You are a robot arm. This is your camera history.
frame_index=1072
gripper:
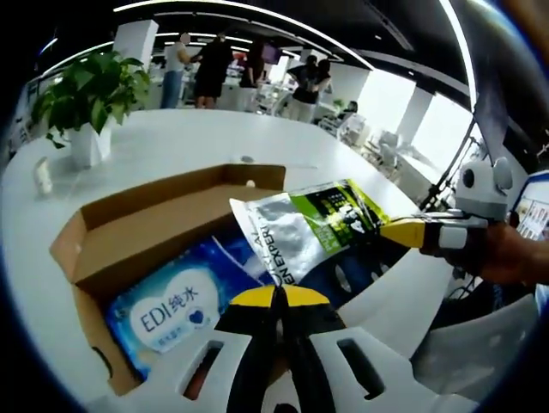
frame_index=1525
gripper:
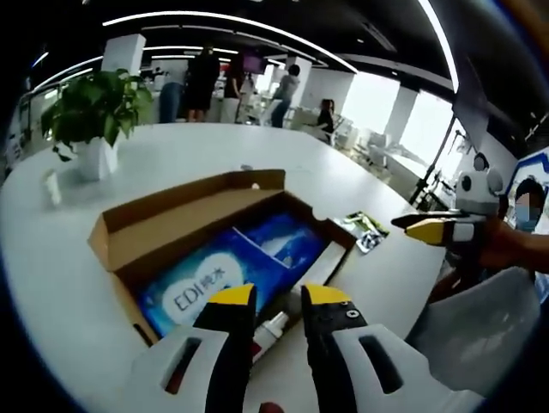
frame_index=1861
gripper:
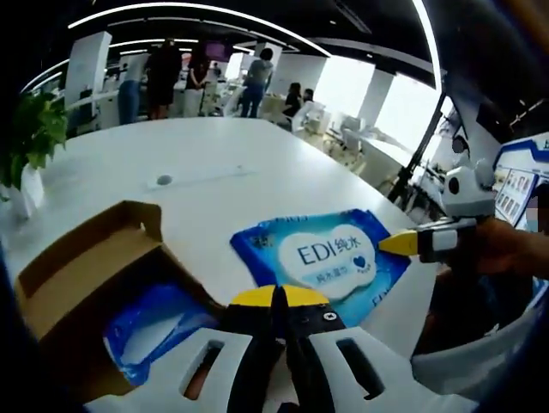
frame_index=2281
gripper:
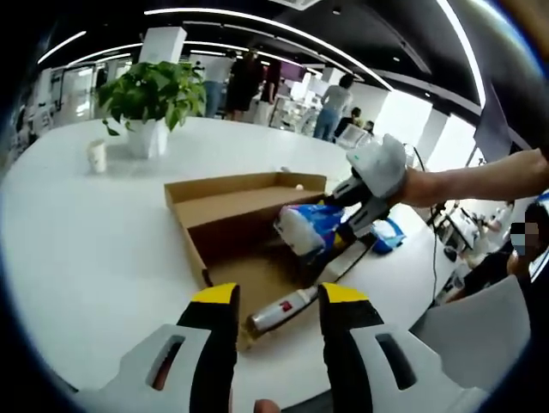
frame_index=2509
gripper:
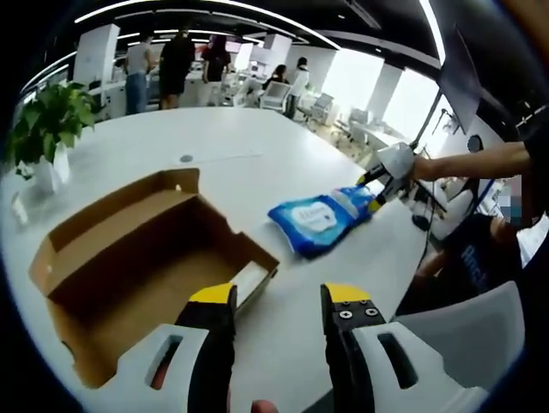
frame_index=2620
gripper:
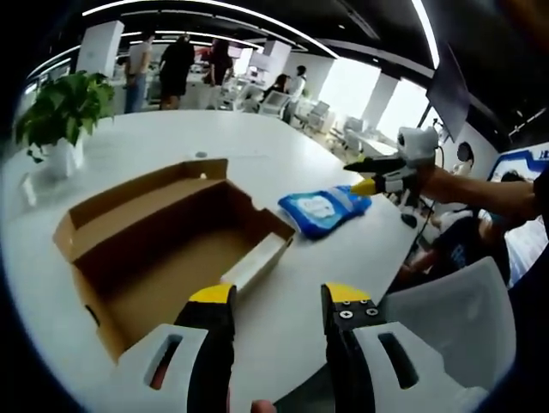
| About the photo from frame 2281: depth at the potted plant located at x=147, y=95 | 29.5 centimeters |
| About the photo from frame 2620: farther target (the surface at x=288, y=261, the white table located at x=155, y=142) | The white table located at x=155, y=142 |
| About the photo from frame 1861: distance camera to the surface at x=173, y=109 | 216.2 centimeters |
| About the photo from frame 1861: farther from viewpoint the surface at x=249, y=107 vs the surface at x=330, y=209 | The surface at x=249, y=107 |
